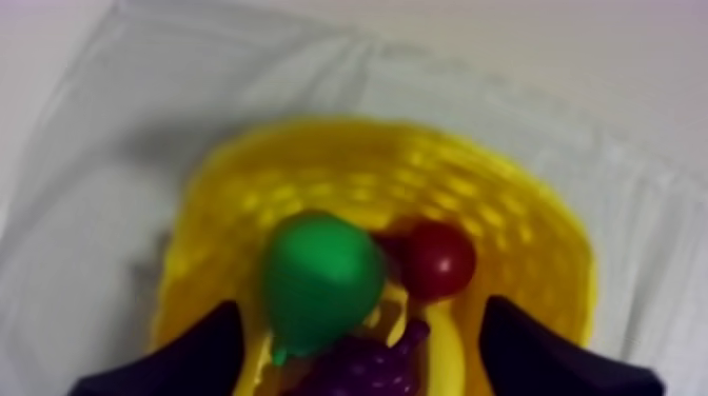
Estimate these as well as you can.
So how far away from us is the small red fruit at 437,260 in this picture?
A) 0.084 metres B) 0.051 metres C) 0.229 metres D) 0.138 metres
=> C
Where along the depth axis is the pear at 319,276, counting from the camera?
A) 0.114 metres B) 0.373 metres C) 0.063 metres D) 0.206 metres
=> D
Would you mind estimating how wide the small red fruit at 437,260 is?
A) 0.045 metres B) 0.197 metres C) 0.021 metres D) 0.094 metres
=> A
